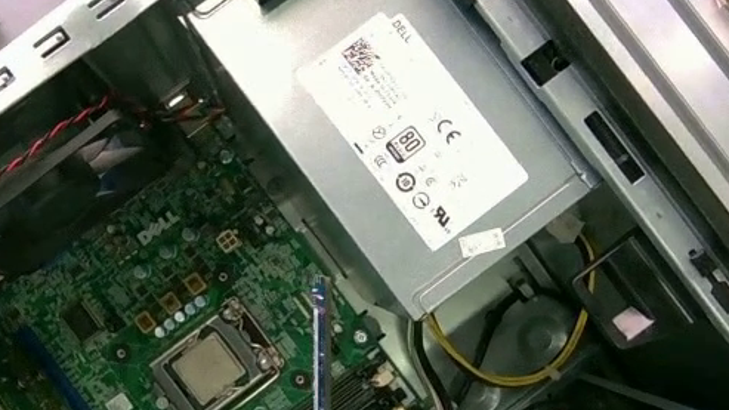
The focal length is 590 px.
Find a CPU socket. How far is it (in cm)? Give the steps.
Position in the image: (226, 358)
Endpoints: (171, 404), (261, 331)
Size in pixels = √((261 - 171)² + (404 - 331)²) = 116 px
Physical size ≈ 6.6 cm
Depth = focal length · physical size / size in pixels = 590 · 6.6 / 116 = 33.6 cm
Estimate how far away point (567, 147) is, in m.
0.201
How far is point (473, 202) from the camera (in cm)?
20.2
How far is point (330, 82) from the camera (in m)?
0.203
